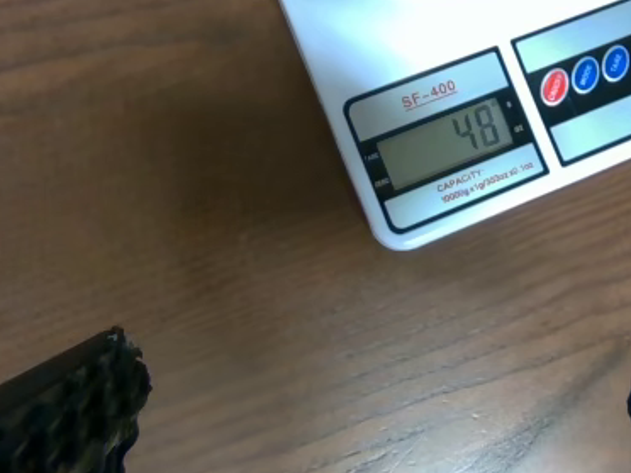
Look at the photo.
<question>fingers to the scale at (491, 111) how far
[cm] A rough figure will do.</question>
<answer>I'd put it at 14 centimeters.</answer>
